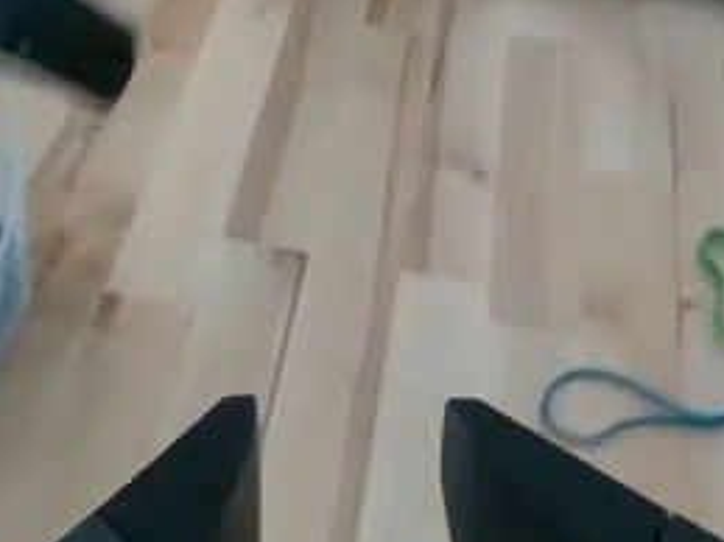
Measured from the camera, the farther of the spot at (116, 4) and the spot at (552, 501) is the spot at (116, 4).
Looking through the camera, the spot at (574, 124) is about 511 millimetres away.
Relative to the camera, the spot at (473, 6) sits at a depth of 569 millimetres.
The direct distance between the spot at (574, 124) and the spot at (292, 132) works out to 156 millimetres.
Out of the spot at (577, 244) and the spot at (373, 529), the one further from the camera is the spot at (577, 244).
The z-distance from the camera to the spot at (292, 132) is 484 millimetres.
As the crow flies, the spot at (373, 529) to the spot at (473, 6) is 346 millimetres.
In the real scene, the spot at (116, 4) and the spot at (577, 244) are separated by 303 millimetres, point to point.
